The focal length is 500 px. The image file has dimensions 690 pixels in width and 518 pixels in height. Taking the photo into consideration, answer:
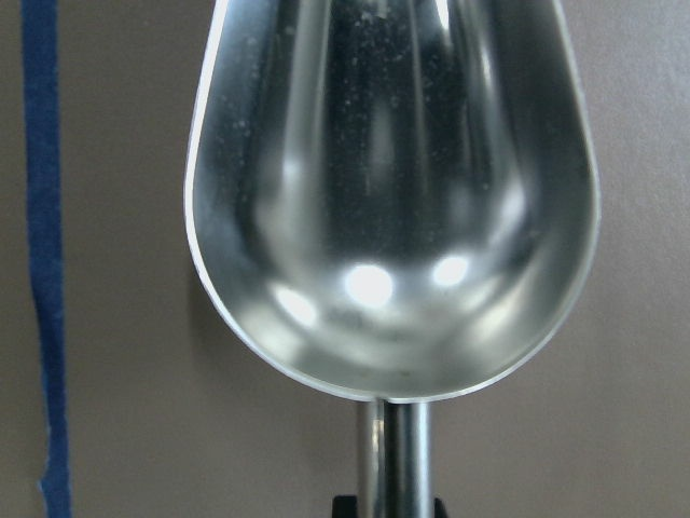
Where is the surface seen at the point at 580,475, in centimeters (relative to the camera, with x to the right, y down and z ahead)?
(9.2, 8.5, 19.5)

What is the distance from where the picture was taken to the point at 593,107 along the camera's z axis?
17.6 cm

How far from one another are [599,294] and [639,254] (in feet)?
0.07

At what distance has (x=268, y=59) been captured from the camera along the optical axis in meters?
0.13

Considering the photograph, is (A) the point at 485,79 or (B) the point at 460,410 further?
(B) the point at 460,410

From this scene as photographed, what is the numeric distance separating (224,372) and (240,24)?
107mm

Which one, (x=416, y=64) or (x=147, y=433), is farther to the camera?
(x=147, y=433)

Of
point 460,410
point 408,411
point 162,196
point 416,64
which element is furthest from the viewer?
point 460,410

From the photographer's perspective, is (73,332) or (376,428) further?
(73,332)

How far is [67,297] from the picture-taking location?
156 mm

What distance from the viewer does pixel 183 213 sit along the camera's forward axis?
15.8cm

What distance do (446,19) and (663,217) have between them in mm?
115

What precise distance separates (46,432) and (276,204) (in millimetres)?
109

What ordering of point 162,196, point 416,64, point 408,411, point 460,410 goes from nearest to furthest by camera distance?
point 408,411
point 416,64
point 162,196
point 460,410

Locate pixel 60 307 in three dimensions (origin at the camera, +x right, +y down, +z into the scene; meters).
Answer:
(-0.090, 0.016, 0.156)

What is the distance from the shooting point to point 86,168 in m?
0.15

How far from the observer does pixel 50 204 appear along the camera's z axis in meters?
0.15

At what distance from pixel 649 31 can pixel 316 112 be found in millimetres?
129

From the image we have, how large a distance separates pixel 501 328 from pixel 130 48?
13.5 centimetres

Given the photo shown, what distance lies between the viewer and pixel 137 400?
0.537ft

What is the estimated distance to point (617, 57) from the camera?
17.5 cm

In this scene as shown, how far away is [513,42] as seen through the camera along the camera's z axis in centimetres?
14.3

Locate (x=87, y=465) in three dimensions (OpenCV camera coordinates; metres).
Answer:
(-0.085, 0.069, 0.164)
